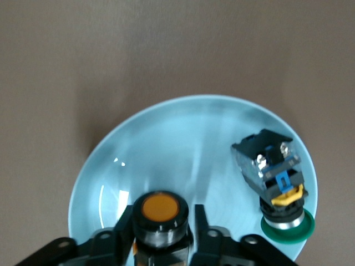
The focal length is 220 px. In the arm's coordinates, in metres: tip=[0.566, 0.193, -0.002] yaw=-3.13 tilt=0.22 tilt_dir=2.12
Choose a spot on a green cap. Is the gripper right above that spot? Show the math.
Green cap: pixel (300, 231)
Spot straight below the gripper: (165, 216)
Gap right in the picture: about 0.094 m
Gap up in the picture: about -0.003 m
Picture right, in the arm's axes = (cos(yaw), sin(yaw)) = (cos(-3.13), sin(-3.13)) = (-1.000, -0.012)
Picture up, in the arm's axes = (-sin(yaw), cos(yaw)) = (0.012, -1.000)
Move = gap right * picture right + gap up * picture up = 0.094 * (-1.000, -0.012) + (-0.003) * (0.012, -1.000) = (-0.094, 0.002) m
Goal = tip + move = (0.566, 0.193) + (-0.094, 0.002) = (0.472, 0.195) m
Length of the move = sqrt((-0.094)^2 + 0.002^2) = 0.094 m
Lined up (within 0.02 m)? 0.094 >= 0.02, so no
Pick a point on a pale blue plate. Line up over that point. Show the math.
Pale blue plate: pixel (167, 139)
Spot straight below the gripper: (165, 216)
Gap right in the picture: about 0.004 m
Gap up in the picture: about 0.060 m
Picture right, in the arm's axes = (cos(yaw), sin(yaw)) = (cos(-3.13), sin(-3.13)) = (-1.000, -0.012)
Picture up, in the arm's axes = (-sin(yaw), cos(yaw)) = (0.012, -1.000)
Move = gap right * picture right + gap up * picture up = 0.004 * (-1.000, -0.012) + 0.060 * (0.012, -1.000) = (-0.003, -0.060) m
Goal = tip + move = (0.566, 0.193) + (-0.003, -0.060) = (0.563, 0.133) m
Length of the move = sqrt((-0.003)^2 + (-0.060)^2) = 0.060 m
Lined up before moving (within 0.02 m)? 0.060 >= 0.02, so no
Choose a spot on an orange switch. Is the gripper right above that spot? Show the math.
Orange switch: pixel (159, 209)
Spot straight below the gripper: (165, 216)
Gap right in the picture: about -0.004 m
Gap up in the picture: about 0.025 m
Picture right, in the arm's axes = (cos(yaw), sin(yaw)) = (cos(-3.13), sin(-3.13)) = (-1.000, -0.012)
Picture up, in the arm's axes = (-sin(yaw), cos(yaw)) = (0.012, -1.000)
Move = gap right * picture right + gap up * picture up = -0.004 * (-1.000, -0.012) + 0.025 * (0.012, -1.000) = (0.004, -0.025) m
Goal = tip + move = (0.566, 0.193) + (0.004, -0.025) = (0.570, 0.168) m
Length of the move = sqrt(0.004^2 + (-0.025)^2) = 0.025 m
Lined up (within 0.02 m)? 0.025 >= 0.02, so no
